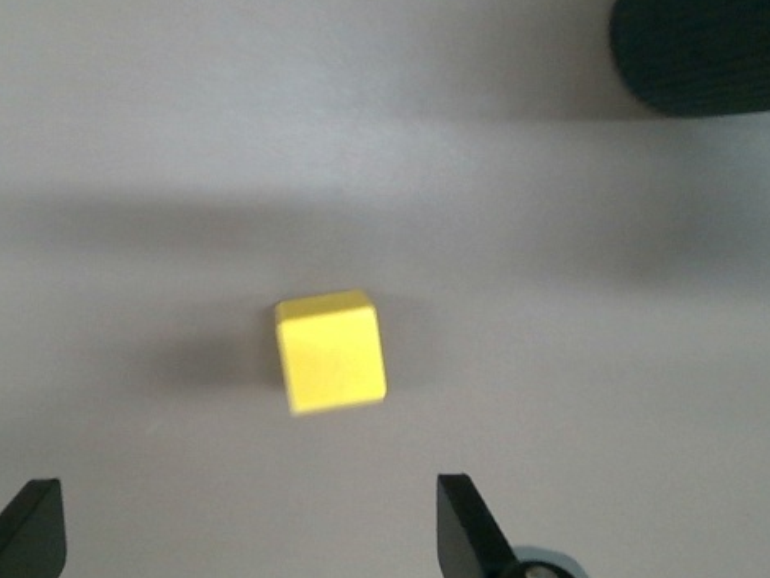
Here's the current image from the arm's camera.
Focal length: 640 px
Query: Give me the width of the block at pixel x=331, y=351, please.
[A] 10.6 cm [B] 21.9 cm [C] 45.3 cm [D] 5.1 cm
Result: D
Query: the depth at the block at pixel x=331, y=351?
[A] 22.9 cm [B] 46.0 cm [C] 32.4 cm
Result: C
